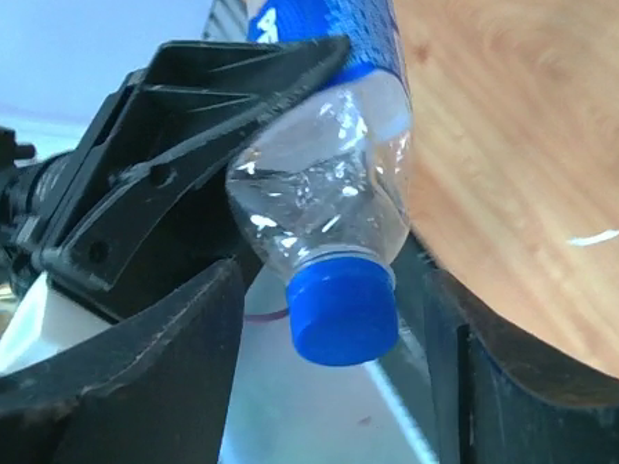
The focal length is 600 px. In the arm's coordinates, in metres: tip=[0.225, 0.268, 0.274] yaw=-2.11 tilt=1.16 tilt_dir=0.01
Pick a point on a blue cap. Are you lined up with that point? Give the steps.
Blue cap: at (341, 304)
Going straight down, the gripper lands at: (359, 273)
Gap right in the picture ≈ -0.002 m
Gap up in the picture ≈ -0.008 m
Picture right, in the arm's axes = (cos(yaw), sin(yaw)) = (cos(-2.11), sin(-2.11)) = (-0.513, -0.858)
Picture up, in the arm's axes = (-sin(yaw), cos(yaw)) = (0.858, -0.513)
Move = gap right · picture right + gap up · picture up = -0.002 · (-0.513, -0.858) + (-0.008) · (0.858, -0.513) = (-0.006, 0.006) m
Goal = tip + move = (0.225, 0.268) + (-0.006, 0.006) = (0.219, 0.274) m
Length of the move = √((-0.006)² + 0.006²) = 0.008 m
Lined up (within 0.02 m)? 0.008 < 0.02, so yes
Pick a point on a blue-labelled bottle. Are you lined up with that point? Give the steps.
Blue-labelled bottle: at (318, 176)
Going straight down, the gripper lands at: (359, 273)
Gap right in the picture ≈ -0.027 m
Gap up in the picture ≈ 0.027 m
Picture right, in the arm's axes = (cos(yaw), sin(yaw)) = (cos(-2.11), sin(-2.11)) = (-0.513, -0.858)
Picture up, in the arm's axes = (-sin(yaw), cos(yaw)) = (0.858, -0.513)
Move = gap right · picture right + gap up · picture up = -0.027 · (-0.513, -0.858) + 0.027 · (0.858, -0.513) = (0.037, 0.009) m
Goal = tip + move = (0.225, 0.268) + (0.037, 0.009) = (0.262, 0.277) m
Length of the move = √(0.037² + 0.009²) = 0.038 m
Lined up (within 0.02 m)? 0.038 ≥ 0.02, so no
